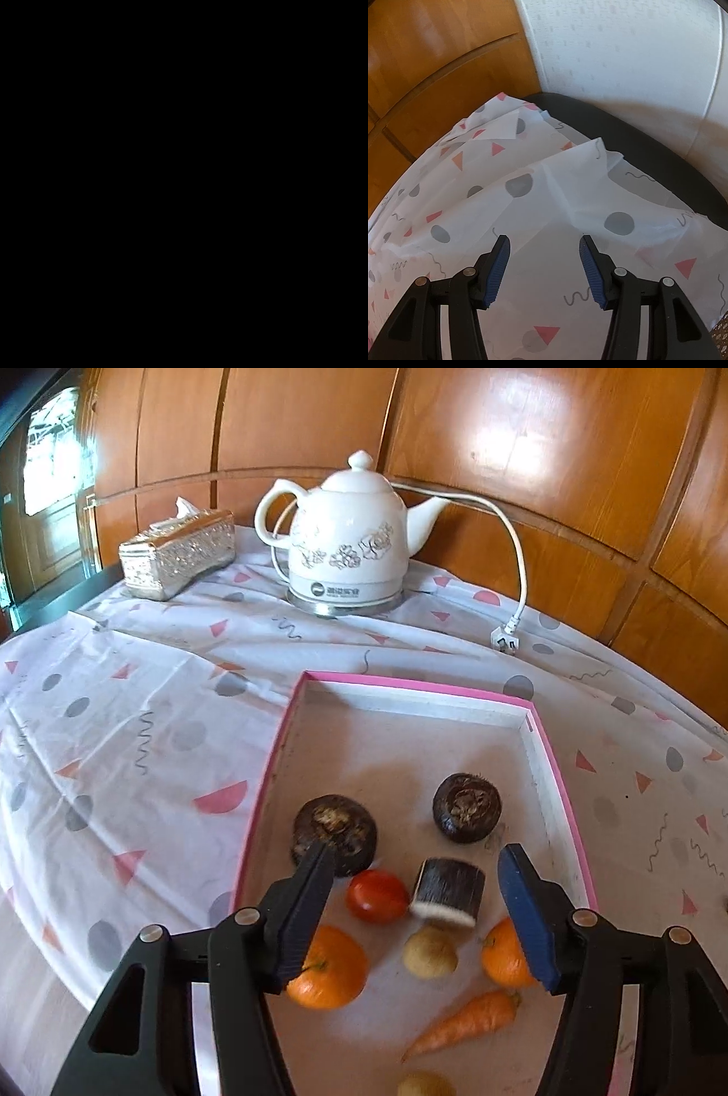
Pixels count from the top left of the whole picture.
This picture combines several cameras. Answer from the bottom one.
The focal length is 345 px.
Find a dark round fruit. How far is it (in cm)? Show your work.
Pixel: (466, 808)
Edge pixels: (448, 838), (484, 777)
Size in the image = √((484 − 448)² + (838 − 777)²) = 71 px
Real size ≈ 4.4 cm
Distance = focal length × real size ÷ size in the image = 345 × 4.4 ÷ 71 = 21.4 cm
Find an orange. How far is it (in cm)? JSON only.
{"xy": [328, 969], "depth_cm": 12.0}
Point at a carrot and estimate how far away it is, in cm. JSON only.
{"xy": [462, 1024], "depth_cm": 12.6}
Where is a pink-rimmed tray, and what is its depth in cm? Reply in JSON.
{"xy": [546, 758], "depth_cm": 24.2}
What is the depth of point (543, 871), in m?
0.206
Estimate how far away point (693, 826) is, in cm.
27.8
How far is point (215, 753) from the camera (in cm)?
22.1
